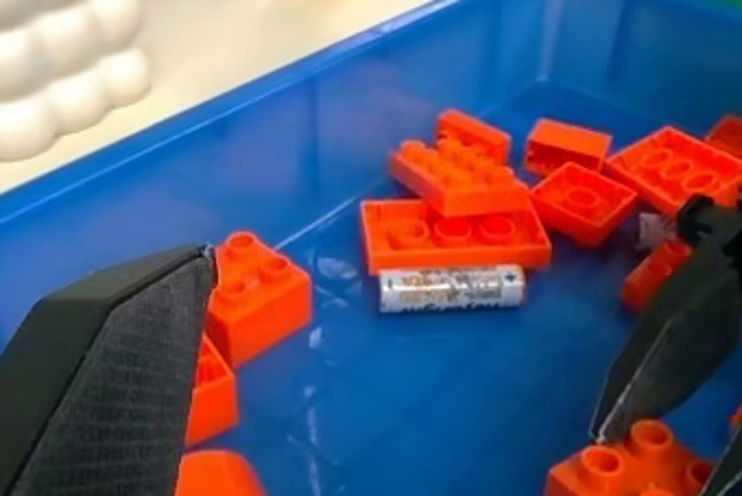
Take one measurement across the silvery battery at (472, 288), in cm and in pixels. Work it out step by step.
Real span ≈ 4.5 cm
Edges: (381, 291), (525, 287)
Apparent span = √((525 - 381)² + (291 - 287)²) = 144 px
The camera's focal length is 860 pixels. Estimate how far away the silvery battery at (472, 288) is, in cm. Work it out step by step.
Depth = focal length · real span / apparent span = 860 · 4.5 / 144 = 26.9 cm
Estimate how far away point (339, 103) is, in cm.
29.3
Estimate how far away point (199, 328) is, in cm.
9.8
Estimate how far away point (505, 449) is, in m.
0.232
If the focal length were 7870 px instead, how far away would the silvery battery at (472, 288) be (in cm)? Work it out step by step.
Depth = focal length · real span / apparent span = 7870 · 4.5 / 144 = 245.9 cm
